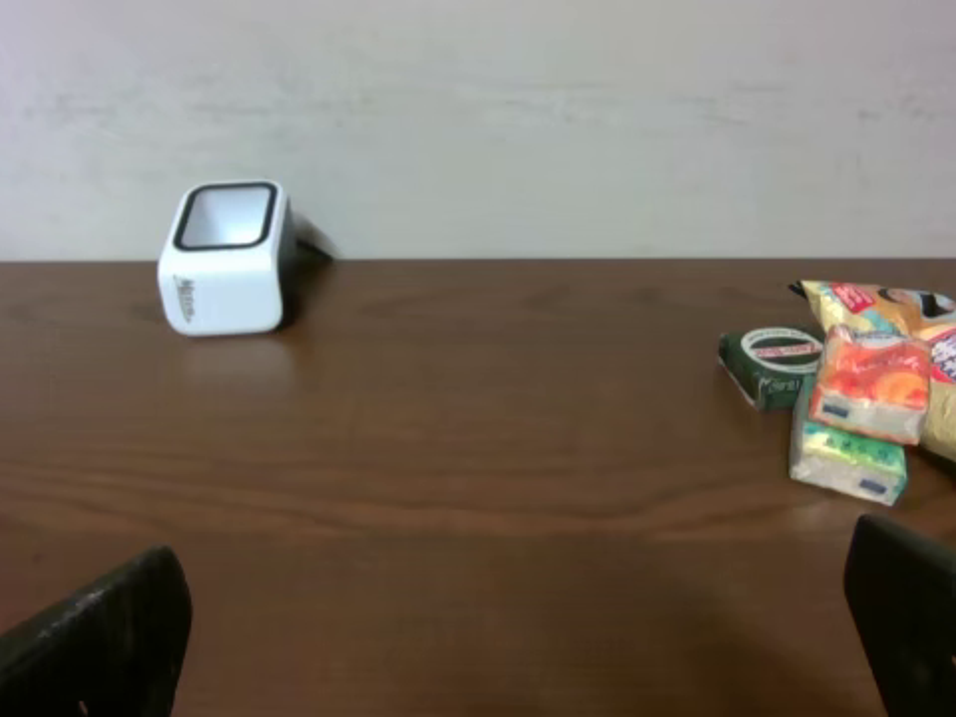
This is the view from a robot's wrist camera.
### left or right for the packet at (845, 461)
right

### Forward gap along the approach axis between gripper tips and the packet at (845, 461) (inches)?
8.2 inches

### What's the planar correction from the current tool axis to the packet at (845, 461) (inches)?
7.0 inches to the right / 4.6 inches down

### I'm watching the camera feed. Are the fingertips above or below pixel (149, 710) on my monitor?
above

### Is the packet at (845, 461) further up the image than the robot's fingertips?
yes

